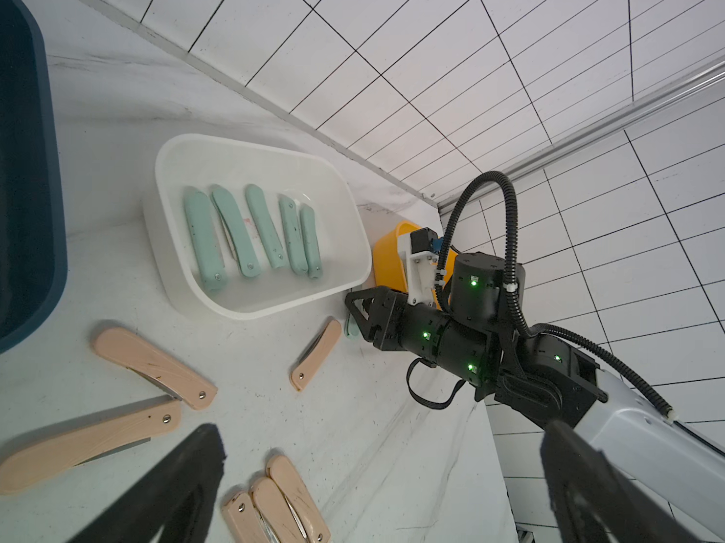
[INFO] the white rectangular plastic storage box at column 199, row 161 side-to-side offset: left 0.172 metres
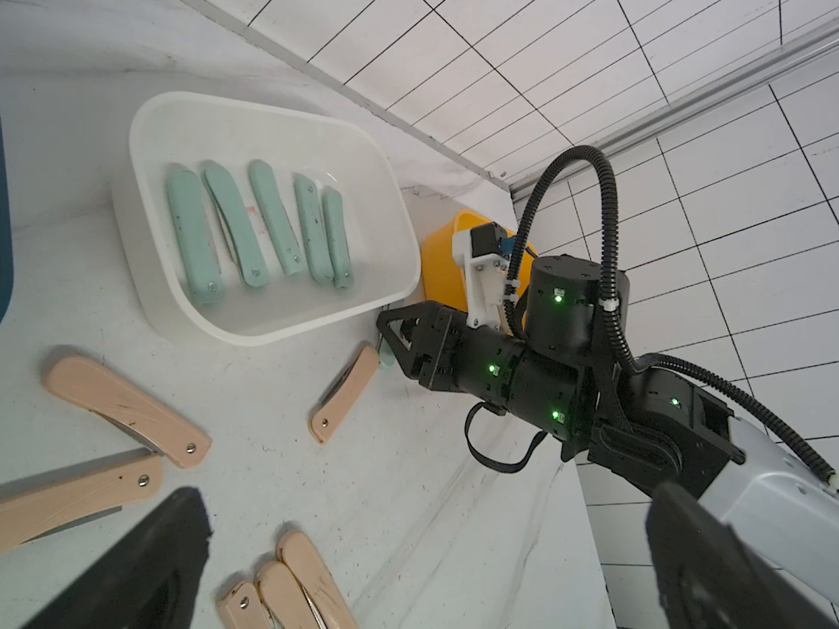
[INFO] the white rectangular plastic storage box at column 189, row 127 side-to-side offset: left 0.164 metres
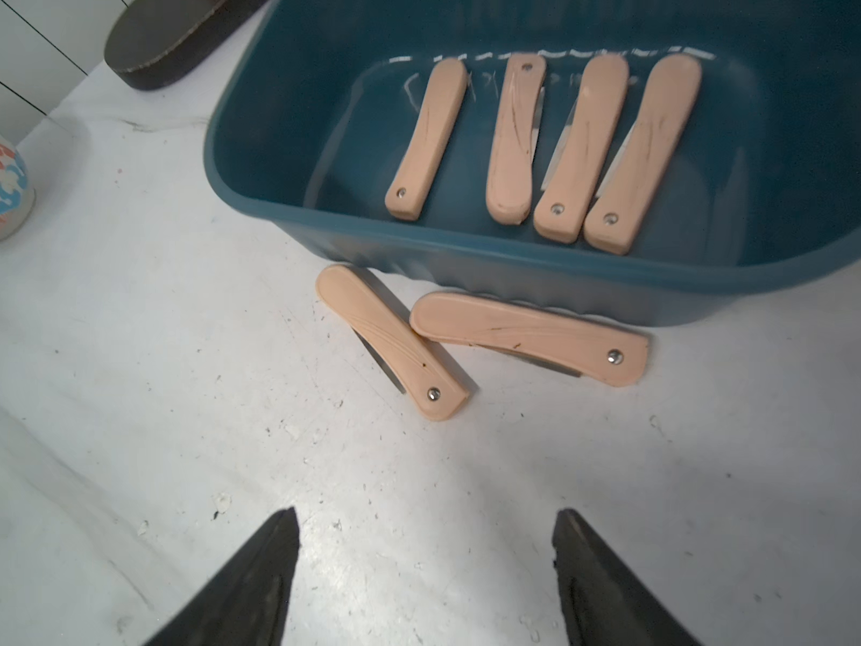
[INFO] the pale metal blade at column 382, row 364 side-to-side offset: left 0.023 metres
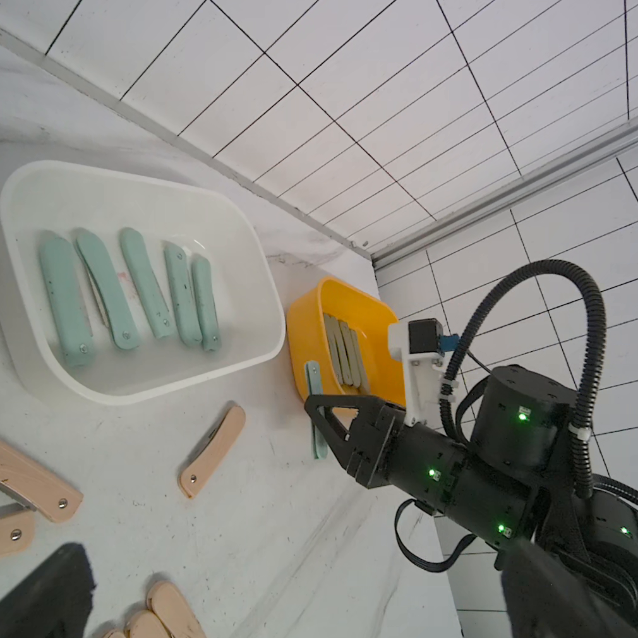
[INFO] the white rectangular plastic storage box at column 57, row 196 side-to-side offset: left 0.172 metres
